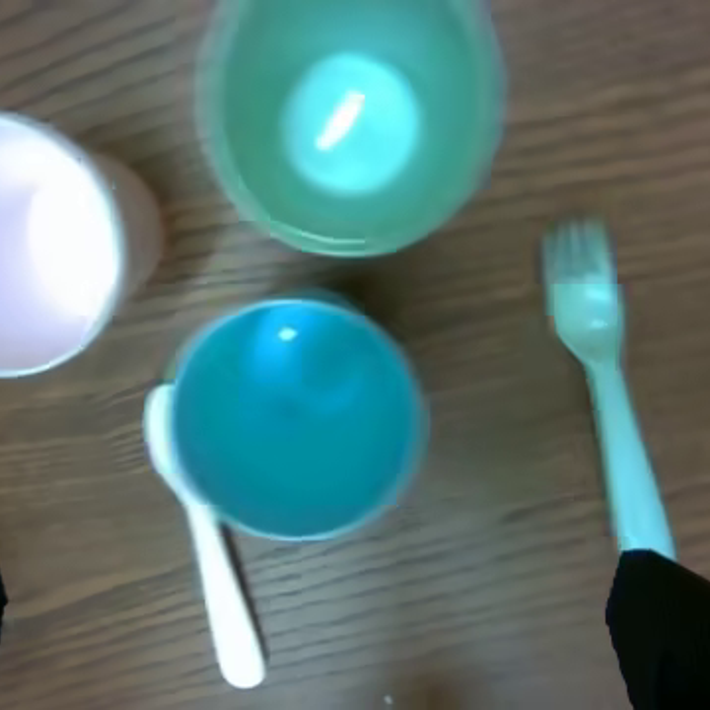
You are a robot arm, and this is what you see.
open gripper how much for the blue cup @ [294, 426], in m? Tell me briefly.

Around 0.074 m across.

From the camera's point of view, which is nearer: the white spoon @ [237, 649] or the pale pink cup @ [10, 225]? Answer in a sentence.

The pale pink cup is the nearer one.

